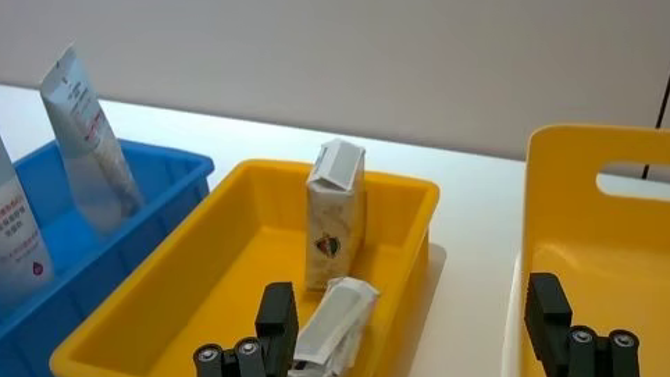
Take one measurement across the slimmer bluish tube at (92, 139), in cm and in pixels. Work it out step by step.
Actual size: about 4.6 cm
Endpoints: (62, 153), (113, 130)
Size in pixels = sqrt((113 - 62)^2 + (153 - 130)^2) = 56 px
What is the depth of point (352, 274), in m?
0.46
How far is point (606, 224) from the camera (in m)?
0.46
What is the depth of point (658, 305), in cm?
42.8
